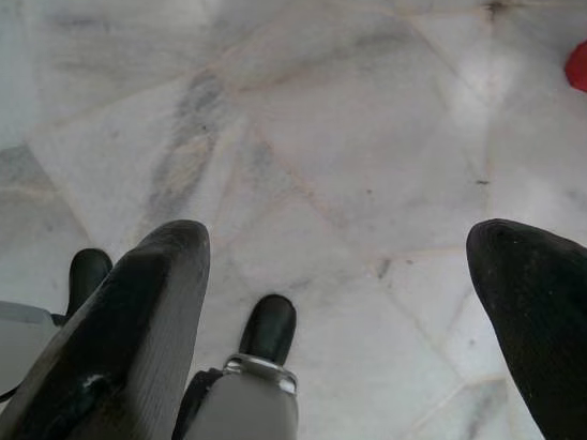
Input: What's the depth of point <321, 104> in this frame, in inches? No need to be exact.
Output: 27
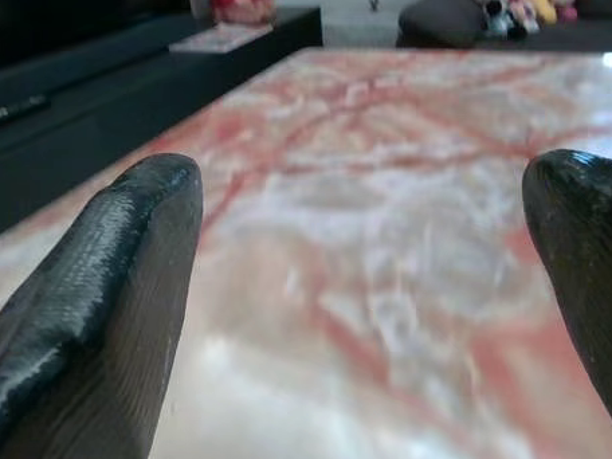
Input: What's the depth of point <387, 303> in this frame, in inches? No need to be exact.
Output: 12
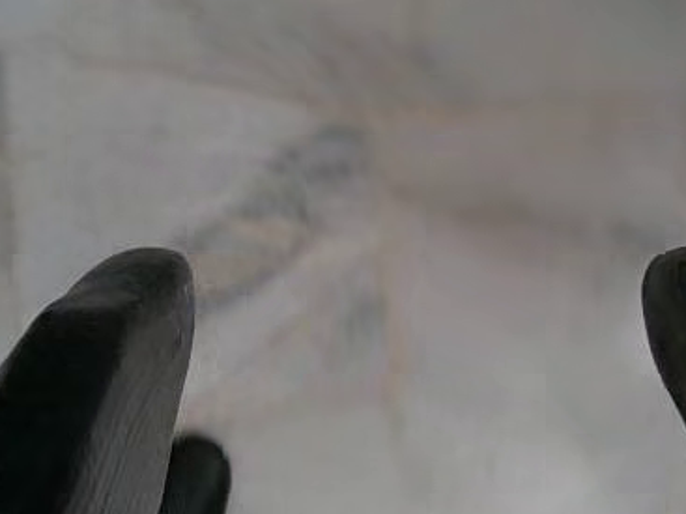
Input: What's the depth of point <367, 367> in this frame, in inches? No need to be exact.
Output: 27
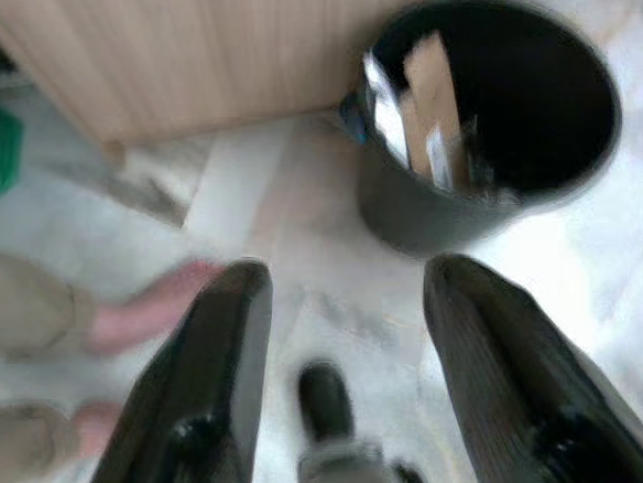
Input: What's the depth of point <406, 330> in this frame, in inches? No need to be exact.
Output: 27
